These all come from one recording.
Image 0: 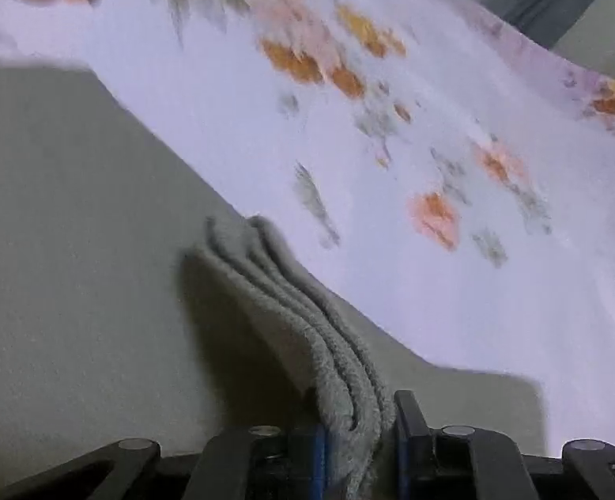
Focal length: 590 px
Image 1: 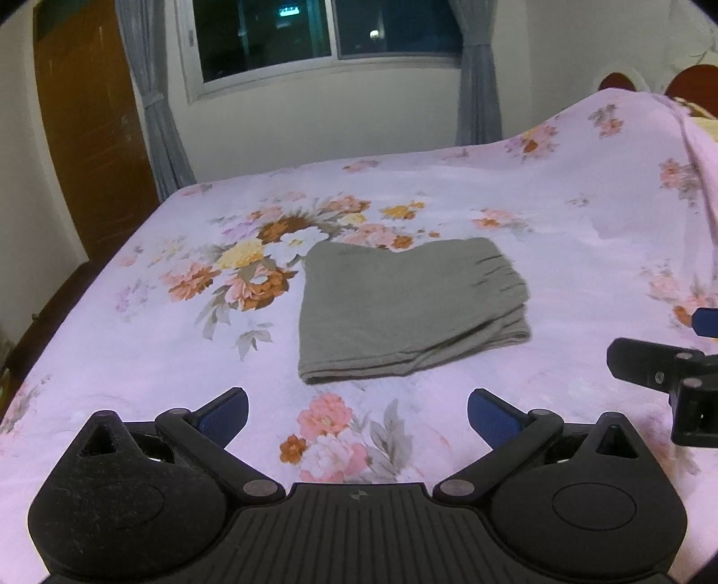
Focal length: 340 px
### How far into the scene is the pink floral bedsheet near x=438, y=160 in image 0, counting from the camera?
534 millimeters.

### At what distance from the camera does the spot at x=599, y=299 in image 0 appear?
603 millimeters.

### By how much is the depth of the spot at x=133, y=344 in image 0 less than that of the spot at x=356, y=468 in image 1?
70 millimeters.

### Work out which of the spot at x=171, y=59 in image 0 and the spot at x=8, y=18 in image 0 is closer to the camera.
The spot at x=8, y=18 in image 0.

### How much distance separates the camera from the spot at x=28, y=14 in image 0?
309 millimeters.

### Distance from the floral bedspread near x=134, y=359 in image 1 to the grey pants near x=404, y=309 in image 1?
425 millimeters.

